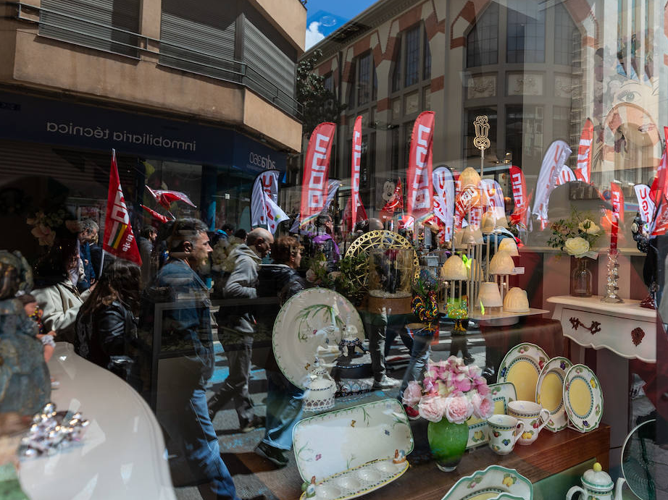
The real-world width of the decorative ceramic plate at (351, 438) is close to 0.3 m.
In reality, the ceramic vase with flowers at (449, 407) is 0.2 m wide.
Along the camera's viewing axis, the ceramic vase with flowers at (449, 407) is 1.4 m out.
